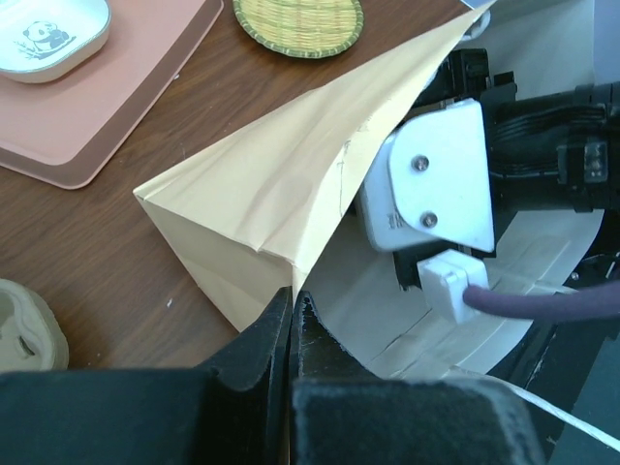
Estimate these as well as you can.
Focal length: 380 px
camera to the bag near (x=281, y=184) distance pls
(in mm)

Estimated at 153 millimeters.

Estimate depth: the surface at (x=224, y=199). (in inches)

7.1 inches or so.

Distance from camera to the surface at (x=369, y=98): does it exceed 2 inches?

Yep

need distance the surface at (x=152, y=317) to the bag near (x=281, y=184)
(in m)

Around 0.266 meters.

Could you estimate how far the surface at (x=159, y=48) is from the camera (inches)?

Depth: 17.9 inches.

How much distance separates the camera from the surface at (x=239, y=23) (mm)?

The depth is 485 millimeters.

